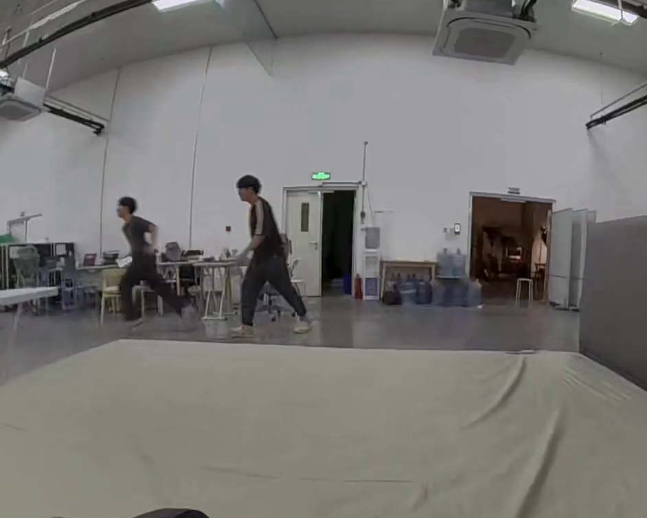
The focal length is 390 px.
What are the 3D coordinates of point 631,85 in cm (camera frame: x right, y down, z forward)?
(607.8, -409.4, 603.6)

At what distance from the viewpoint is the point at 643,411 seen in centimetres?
63.0

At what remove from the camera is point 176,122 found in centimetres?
784.9

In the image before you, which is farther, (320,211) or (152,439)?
(320,211)

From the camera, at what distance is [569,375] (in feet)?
3.119

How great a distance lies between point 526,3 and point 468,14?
60.7cm

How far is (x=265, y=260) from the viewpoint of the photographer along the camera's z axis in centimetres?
463.9

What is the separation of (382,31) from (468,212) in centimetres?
402.2

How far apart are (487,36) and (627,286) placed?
3.764 metres

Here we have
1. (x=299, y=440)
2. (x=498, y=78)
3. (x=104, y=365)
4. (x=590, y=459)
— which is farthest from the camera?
(x=498, y=78)

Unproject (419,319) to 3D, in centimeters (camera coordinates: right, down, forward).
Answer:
(129.2, 81.2, 515.3)

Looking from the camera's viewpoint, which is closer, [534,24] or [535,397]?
[535,397]

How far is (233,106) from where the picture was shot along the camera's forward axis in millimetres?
7618

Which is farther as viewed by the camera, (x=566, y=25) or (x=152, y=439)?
(x=566, y=25)

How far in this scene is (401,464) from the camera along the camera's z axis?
22.85 inches

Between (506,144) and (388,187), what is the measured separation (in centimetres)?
238.6

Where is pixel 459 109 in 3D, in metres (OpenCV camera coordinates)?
(2.391, -2.906, 6.810)

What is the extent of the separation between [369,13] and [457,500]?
771.5cm

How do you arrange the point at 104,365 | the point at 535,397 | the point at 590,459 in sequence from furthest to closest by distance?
the point at 104,365, the point at 535,397, the point at 590,459

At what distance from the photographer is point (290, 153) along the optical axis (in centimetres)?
740.5

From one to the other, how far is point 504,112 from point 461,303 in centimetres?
381.7

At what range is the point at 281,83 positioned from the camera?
7.439 m

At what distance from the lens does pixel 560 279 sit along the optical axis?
5.951 m
